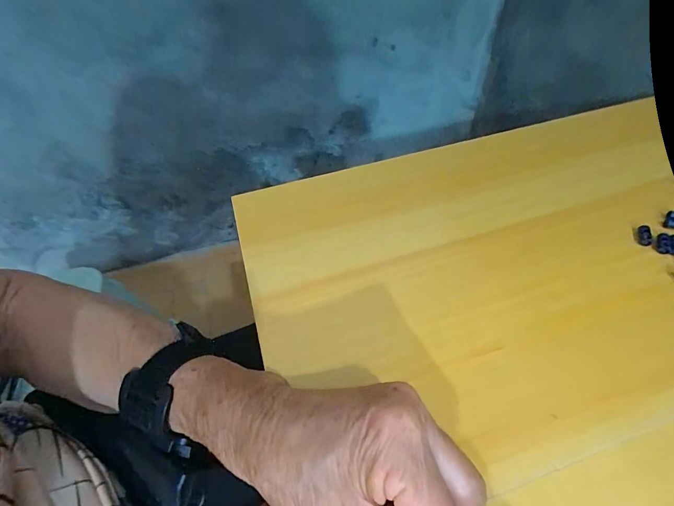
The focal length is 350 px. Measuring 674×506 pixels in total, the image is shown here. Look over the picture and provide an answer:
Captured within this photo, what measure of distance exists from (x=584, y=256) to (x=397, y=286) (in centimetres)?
15.3

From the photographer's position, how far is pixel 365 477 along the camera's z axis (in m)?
0.144

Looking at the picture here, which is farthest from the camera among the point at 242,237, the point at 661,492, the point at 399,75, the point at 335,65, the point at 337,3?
the point at 399,75

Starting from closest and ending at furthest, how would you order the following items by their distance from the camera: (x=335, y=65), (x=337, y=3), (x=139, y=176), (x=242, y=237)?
(x=242, y=237)
(x=337, y=3)
(x=335, y=65)
(x=139, y=176)

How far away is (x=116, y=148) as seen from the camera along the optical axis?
2.598 ft

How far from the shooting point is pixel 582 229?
0.995 feet

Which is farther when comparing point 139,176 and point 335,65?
point 139,176

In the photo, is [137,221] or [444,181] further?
[137,221]

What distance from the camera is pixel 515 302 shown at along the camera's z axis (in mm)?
258

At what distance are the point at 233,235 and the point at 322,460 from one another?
2.973 ft

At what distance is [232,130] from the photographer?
2.664 ft

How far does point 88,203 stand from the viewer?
2.776 ft

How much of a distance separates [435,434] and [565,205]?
259 mm

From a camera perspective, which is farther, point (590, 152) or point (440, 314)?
point (590, 152)

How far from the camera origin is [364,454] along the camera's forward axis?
0.145m

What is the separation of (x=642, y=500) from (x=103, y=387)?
306 millimetres

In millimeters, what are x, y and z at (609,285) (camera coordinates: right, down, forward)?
(205, 25, 266)

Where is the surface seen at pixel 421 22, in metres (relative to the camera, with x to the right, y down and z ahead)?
(0.154, -0.418, 0.643)

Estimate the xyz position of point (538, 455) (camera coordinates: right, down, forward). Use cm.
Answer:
(11.2, 11.3, 19.7)

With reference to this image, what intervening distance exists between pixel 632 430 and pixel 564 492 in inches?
2.29

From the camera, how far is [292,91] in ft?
2.425

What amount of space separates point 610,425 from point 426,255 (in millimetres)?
155

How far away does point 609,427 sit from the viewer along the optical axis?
205mm
